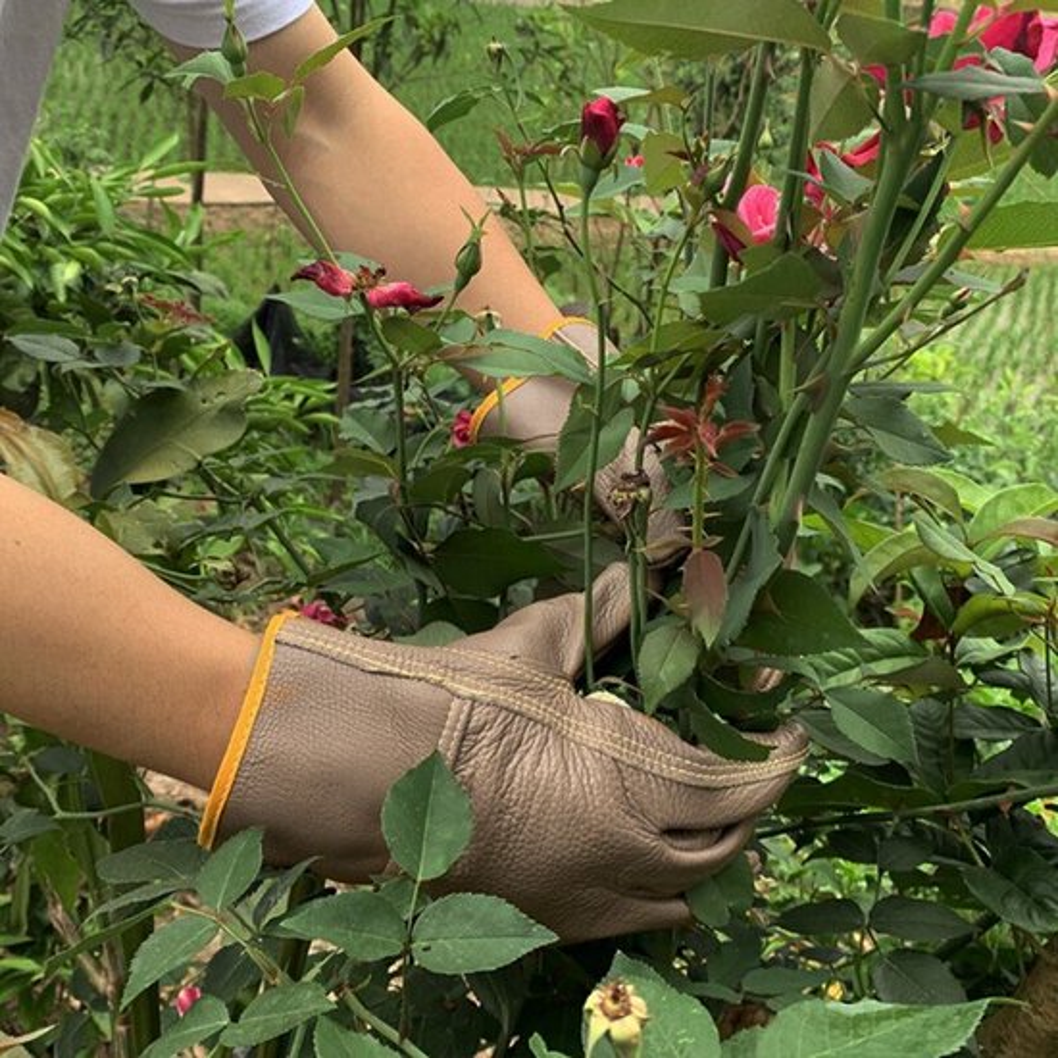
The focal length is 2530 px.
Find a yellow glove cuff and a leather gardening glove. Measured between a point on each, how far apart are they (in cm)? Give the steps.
Yellow glove cuff: at (241, 733), depth ~ 96.6 cm
Leather gardening glove: at (512, 756), depth ~ 96.5 cm
Difference in the image plane ~ 10.4 cm
Depth difference = 96.6 - 96.5 = 0.1 cm
Straight-line distance = sqrt(difference in the image plane**2 + depth difference**2) = sqrt(10.4**2 + 0.1**2) = 10.4 cm
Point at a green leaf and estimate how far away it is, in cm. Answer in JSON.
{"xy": [174, 431], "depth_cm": 121.5}
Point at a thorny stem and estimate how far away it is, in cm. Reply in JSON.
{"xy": [593, 439], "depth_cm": 94.7}
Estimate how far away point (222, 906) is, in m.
0.90
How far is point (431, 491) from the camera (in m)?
1.07
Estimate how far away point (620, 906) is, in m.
0.98
